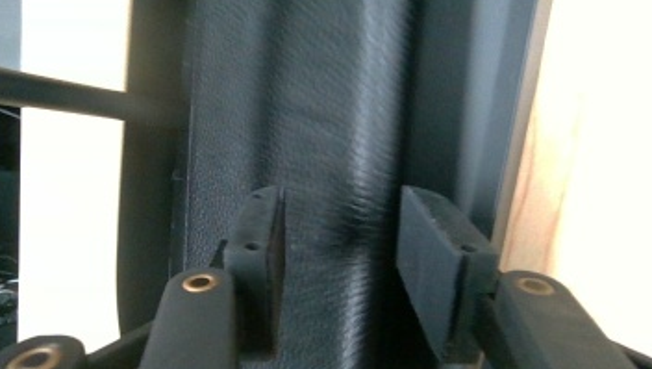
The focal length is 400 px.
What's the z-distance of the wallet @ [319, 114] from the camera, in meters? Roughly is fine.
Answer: around 0.13 meters
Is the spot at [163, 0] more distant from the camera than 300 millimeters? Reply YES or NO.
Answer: NO
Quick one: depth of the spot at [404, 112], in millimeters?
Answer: around 111 millimeters
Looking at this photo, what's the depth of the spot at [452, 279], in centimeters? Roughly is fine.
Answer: around 7 centimeters
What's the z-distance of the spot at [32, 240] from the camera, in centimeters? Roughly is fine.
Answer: around 31 centimeters
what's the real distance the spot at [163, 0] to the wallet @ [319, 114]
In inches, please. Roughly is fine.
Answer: around 4 inches
